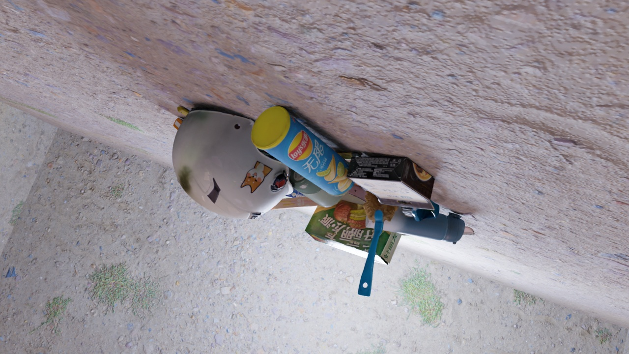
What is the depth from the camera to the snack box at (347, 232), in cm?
114.7
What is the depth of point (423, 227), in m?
0.996
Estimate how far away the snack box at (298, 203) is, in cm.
112.9
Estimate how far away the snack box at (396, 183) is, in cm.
78.3
